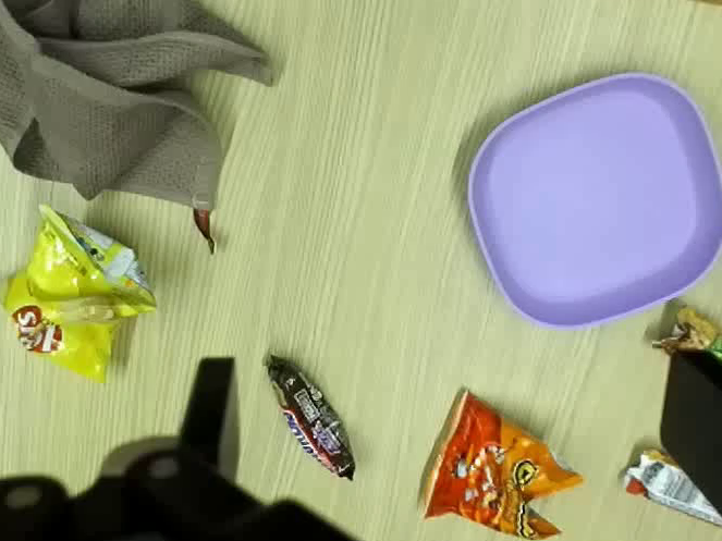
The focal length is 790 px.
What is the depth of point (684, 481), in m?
0.678
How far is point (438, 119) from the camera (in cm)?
62.6
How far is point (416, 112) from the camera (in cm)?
62.6
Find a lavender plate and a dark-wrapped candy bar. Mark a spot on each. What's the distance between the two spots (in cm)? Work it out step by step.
Lavender plate: at (599, 201), depth ≈ 63.7 cm
Dark-wrapped candy bar: at (313, 419), depth ≈ 68.5 cm
Offset across the image ≈ 29.3 cm
Depth offset = 68.5 − 63.7 = 4.8 cm
Distance = √(offset across the image² + depth offset²) = √(29.3² + 4.8²) = 29.7 cm
